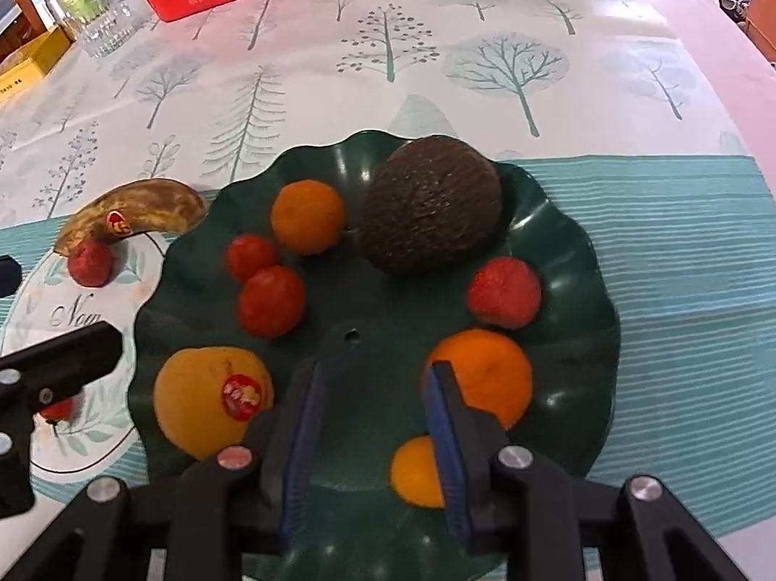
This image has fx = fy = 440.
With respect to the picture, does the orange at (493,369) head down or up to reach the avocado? Up
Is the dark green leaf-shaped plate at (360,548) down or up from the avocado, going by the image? Down
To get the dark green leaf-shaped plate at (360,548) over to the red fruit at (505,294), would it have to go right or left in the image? Right
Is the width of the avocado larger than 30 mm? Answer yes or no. Yes
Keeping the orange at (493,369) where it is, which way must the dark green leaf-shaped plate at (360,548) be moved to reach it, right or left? Right
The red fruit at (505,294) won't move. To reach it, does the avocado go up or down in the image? Down
